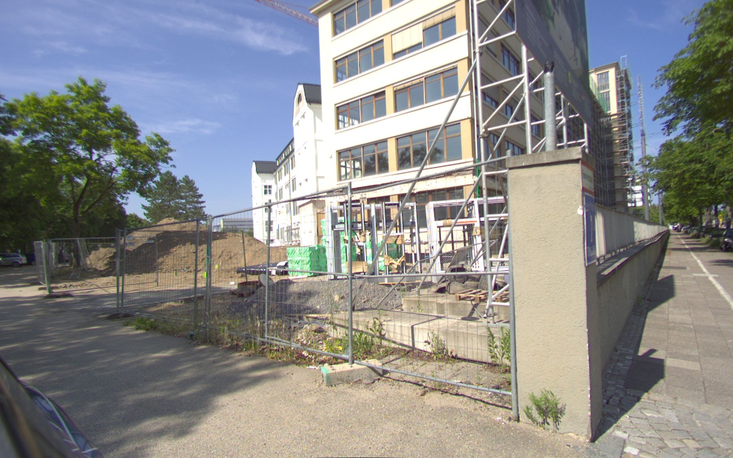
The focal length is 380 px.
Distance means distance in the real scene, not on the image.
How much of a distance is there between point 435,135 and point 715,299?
22.9 ft

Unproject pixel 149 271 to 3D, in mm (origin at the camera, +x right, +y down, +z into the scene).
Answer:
(-12084, 2459, 21791)

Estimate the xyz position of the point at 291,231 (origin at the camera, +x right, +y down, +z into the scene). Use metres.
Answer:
(-11.88, 0.69, 65.63)

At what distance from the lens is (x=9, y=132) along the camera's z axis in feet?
70.9

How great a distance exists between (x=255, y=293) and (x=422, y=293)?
477cm

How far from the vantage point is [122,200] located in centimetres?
2566

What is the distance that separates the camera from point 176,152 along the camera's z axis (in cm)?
2545

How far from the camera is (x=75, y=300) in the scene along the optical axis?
41.2ft

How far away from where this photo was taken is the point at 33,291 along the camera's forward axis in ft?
51.2

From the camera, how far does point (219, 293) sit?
1302cm

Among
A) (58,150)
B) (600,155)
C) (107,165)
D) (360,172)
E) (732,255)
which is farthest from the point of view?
(600,155)

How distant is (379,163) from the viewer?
3631cm

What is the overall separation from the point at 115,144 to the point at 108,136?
2.56m

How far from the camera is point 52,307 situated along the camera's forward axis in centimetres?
1122

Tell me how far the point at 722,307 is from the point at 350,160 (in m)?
26.3

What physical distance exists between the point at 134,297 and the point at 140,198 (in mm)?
12094

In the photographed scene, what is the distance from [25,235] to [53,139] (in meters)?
36.6

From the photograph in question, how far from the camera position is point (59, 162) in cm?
2280

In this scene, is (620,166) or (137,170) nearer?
(137,170)

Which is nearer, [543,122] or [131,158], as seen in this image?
[543,122]

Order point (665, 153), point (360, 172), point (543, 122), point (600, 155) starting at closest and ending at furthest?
point (543, 122) < point (360, 172) < point (665, 153) < point (600, 155)

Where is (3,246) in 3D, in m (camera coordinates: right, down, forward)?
(-40.59, 2.10, 43.27)
